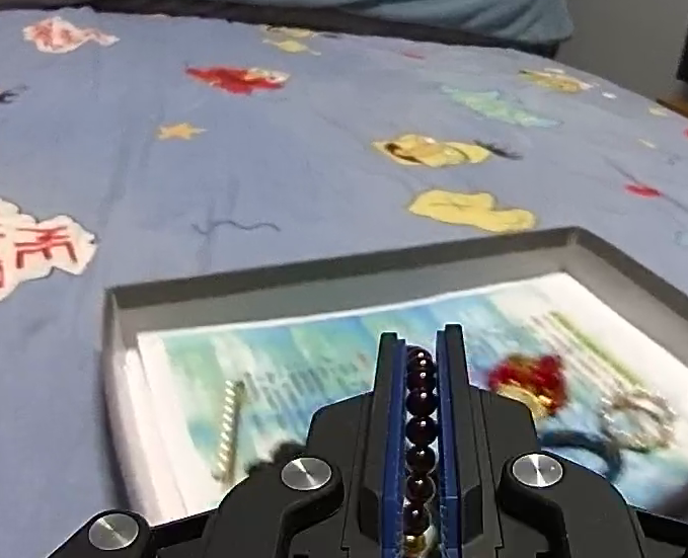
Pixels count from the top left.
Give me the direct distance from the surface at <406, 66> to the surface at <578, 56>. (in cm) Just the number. 160
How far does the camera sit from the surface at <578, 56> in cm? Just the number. 219
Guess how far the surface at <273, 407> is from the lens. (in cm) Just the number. 27
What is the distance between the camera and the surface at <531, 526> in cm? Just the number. 7
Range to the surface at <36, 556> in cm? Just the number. 18
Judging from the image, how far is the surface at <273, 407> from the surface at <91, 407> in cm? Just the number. 8
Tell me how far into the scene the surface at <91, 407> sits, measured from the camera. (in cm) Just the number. 25
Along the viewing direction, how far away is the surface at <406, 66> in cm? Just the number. 91
